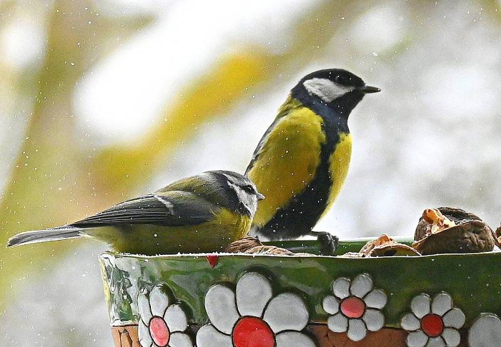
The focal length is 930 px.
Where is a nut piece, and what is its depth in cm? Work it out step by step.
Position in the image: (452, 232)
Edge pixels: (416, 230), (495, 236)
Size in pixels = √((495 − 416)² + (236 − 230)²) = 79 px
Real size ≈ 3.3 cm
Depth = focal length × real size ÷ size in pixels = 930 × 3.3 ÷ 79 = 38.8 cm
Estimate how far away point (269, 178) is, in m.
0.55
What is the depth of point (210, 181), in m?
0.47
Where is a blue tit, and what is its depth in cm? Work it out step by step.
Position in the image: (169, 218)
Edge pixels: (9, 246), (263, 197)
Size in pixels = √((263 − 9)² + (246 − 197)²) = 259 px
Real size ≈ 12.5 cm
Depth = focal length × real size ÷ size in pixels = 930 × 12.5 ÷ 259 = 44.9 cm
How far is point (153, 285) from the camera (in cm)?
36.7
